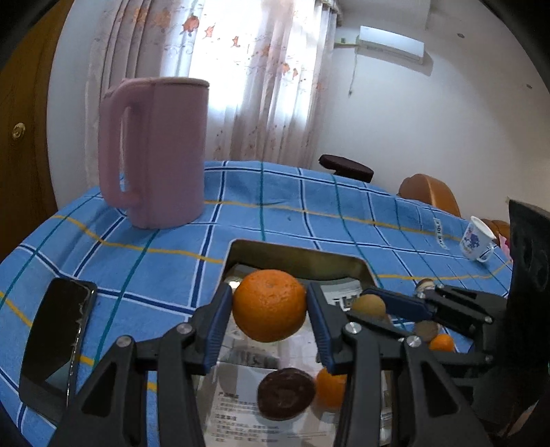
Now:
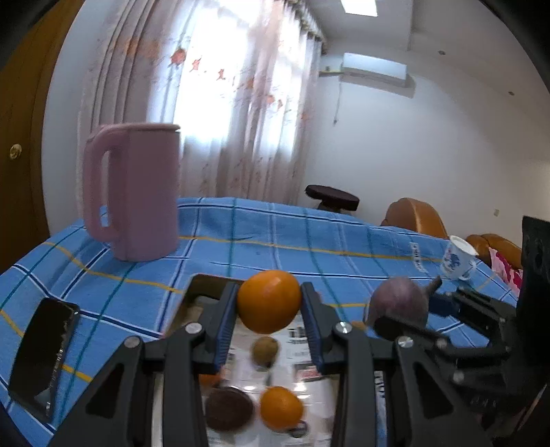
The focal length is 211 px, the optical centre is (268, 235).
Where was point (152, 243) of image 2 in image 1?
[176, 208]
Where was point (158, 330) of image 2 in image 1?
[192, 305]
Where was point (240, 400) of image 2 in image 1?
[303, 382]
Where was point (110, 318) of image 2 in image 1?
[134, 295]
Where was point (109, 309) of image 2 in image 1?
[132, 285]
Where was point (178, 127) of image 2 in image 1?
[207, 84]
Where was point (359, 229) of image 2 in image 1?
[387, 199]
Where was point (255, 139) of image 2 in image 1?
[270, 106]
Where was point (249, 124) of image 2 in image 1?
[264, 92]
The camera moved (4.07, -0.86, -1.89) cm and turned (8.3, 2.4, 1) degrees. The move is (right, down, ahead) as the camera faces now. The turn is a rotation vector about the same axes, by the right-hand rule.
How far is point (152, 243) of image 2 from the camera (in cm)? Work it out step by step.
Match in image 1: (176, 208)
Lens distortion: too large to triangulate
Estimated depth ~ 29.9 cm
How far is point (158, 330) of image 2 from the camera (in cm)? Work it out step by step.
Match in image 1: (192, 305)
Lens distortion: too large to triangulate
Estimated depth ~ 18.9 cm
